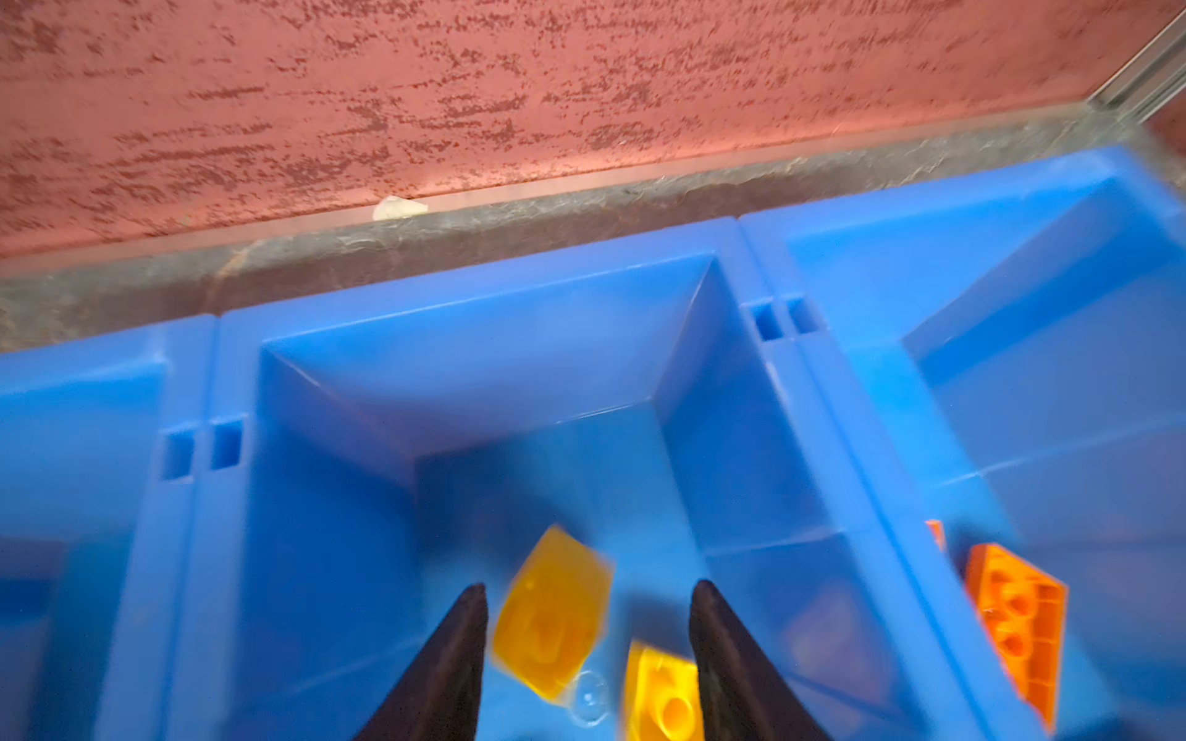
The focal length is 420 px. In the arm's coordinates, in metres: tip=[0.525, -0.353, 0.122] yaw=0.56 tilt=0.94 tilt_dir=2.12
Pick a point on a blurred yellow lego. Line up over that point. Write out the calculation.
Blurred yellow lego: pixel (551, 616)
Where the gripper would land: (581, 605)
Offset right in the image ~ -0.010 m
Offset up in the image ~ -0.003 m
Image right, in the arm's axes = (cos(yaw), sin(yaw)) = (cos(0.56), sin(0.56)) = (0.847, 0.531)
Image up, in the arm's axes = (-sin(yaw), cos(yaw)) = (-0.531, 0.847)
Move = offset right * image right + offset up * image up = -0.010 * (0.847, 0.531) + (-0.003) * (-0.531, 0.847) = (-0.007, -0.008) m
New position = tip + move = (0.525, -0.353) + (-0.007, -0.008) = (0.518, -0.361) m
Length of the move = sqrt((-0.007)**2 + (-0.008)**2) = 0.011 m
Lined up to begin with (within 0.02 m)? 0.011 < 0.02, so yes
